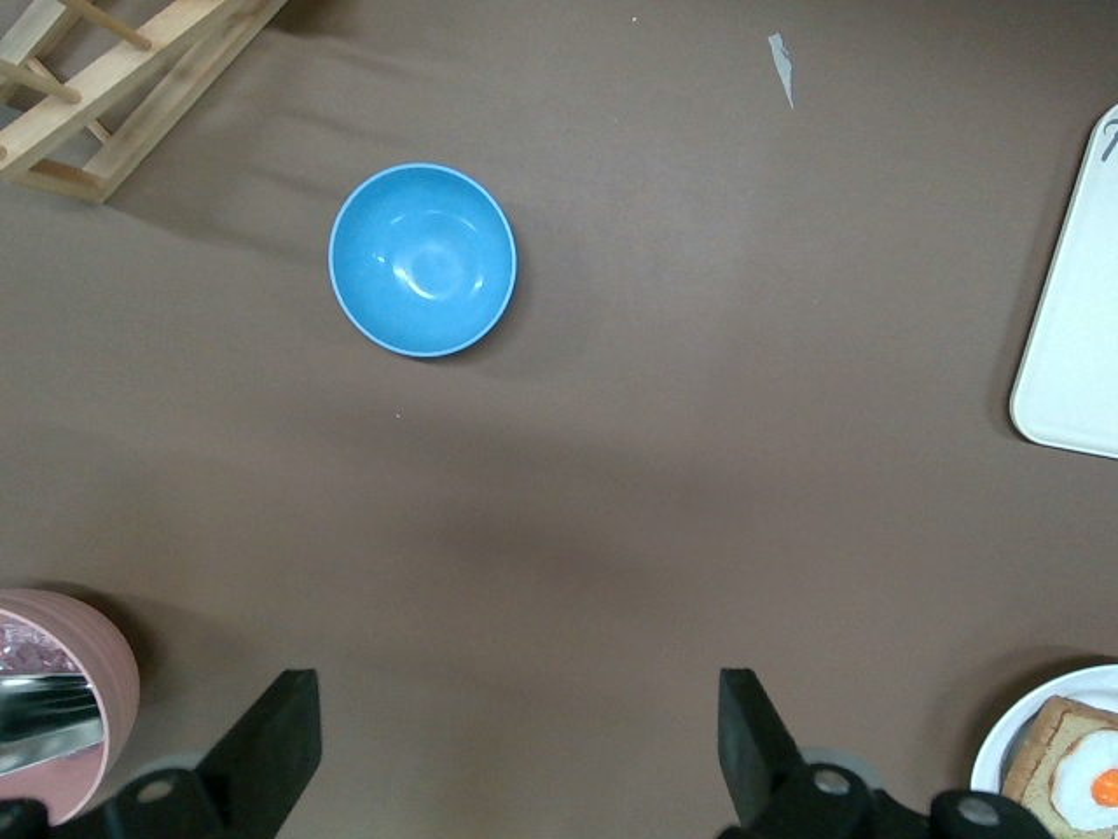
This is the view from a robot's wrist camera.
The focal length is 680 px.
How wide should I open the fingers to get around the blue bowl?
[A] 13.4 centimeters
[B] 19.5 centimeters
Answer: A
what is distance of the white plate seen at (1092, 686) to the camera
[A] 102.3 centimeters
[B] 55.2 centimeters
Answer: B
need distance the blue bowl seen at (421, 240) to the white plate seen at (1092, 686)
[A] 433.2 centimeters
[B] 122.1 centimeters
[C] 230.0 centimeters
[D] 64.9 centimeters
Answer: D
